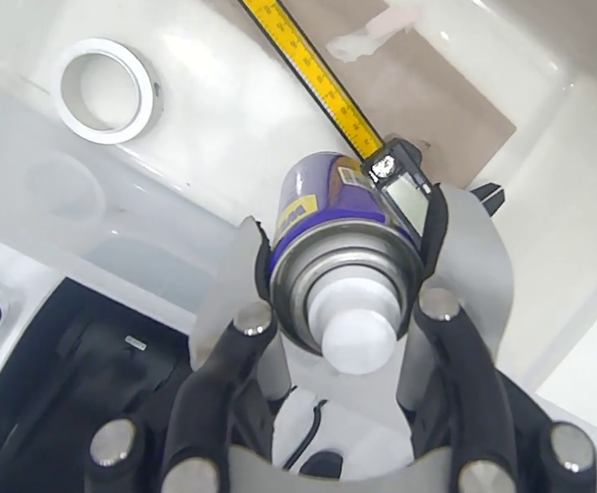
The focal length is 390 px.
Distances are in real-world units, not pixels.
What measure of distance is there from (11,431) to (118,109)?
82.1cm

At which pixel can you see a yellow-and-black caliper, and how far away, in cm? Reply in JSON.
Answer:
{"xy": [283, 31], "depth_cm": 18.5}

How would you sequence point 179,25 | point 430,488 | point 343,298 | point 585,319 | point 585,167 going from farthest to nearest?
point 179,25 → point 585,167 → point 585,319 → point 343,298 → point 430,488

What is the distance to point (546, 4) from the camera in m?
0.157

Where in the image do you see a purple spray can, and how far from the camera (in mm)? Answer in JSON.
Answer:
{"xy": [335, 271], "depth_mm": 93}

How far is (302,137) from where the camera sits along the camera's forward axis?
21.0cm

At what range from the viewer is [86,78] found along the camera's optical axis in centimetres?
19.9

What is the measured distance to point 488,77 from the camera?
19.6 centimetres

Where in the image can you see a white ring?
(100, 90)

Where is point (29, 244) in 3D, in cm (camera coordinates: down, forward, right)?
(-0.1, 13.1, -8.5)

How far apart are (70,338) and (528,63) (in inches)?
33.77

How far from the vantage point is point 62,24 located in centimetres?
19.4

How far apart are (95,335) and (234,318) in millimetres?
814

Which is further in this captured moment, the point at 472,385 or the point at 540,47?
the point at 540,47

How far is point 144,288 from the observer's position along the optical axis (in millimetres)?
139

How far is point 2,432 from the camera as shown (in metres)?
0.768

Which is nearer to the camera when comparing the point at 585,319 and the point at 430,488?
the point at 430,488

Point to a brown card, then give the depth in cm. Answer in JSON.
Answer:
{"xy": [413, 74], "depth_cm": 19.7}

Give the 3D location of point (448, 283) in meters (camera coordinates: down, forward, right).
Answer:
(0.009, 0.093, 0.037)

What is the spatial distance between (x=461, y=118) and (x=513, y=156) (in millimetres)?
39

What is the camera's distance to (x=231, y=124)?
0.686 ft
